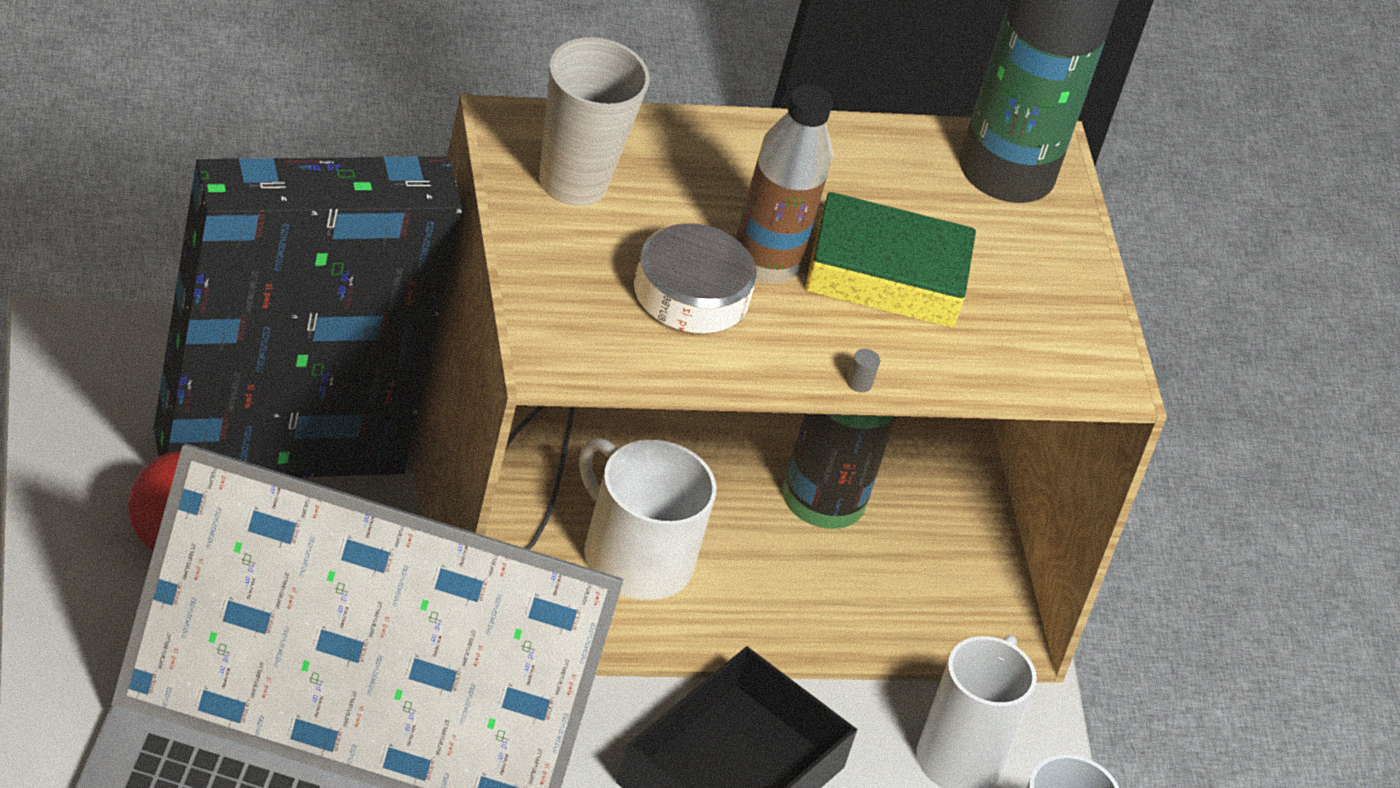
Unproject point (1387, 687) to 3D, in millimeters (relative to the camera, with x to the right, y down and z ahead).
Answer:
(682, 291, 4488)

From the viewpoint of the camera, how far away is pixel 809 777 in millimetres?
3332

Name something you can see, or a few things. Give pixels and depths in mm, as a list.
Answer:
- tray (741, 735): 3390 mm

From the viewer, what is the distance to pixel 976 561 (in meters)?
3.556

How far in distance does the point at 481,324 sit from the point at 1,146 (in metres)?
1.489

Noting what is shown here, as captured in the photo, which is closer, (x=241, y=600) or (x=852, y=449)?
(x=241, y=600)

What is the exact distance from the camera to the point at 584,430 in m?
3.571

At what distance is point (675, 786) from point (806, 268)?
0.390 m

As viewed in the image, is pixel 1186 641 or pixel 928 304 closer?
pixel 928 304

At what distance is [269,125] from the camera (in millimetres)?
4732

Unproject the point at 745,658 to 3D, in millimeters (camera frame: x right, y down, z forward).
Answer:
(34, 199, 3399)

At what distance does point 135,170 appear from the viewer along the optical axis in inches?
182.95

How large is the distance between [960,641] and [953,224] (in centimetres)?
35.8

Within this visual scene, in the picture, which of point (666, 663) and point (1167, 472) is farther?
point (1167, 472)

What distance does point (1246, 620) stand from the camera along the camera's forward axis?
4513mm

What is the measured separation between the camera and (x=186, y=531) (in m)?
3.248

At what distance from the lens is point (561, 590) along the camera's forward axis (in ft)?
10.604

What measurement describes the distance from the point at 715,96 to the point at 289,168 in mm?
1640
